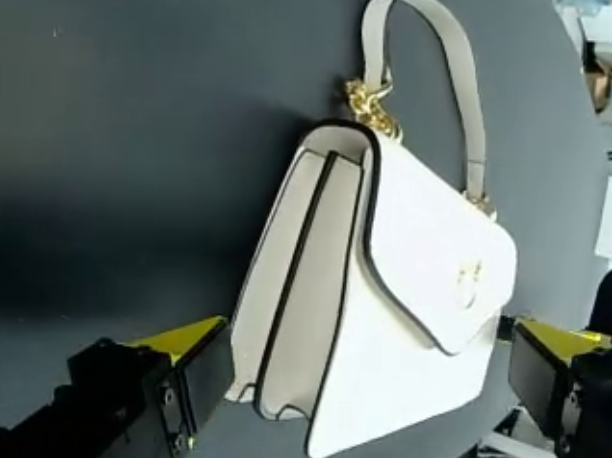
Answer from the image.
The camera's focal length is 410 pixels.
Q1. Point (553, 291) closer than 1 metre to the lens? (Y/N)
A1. Y.

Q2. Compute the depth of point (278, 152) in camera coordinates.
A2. 180 millimetres.

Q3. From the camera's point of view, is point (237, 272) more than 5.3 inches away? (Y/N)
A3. Y.

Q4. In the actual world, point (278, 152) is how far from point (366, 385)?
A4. 108 millimetres.

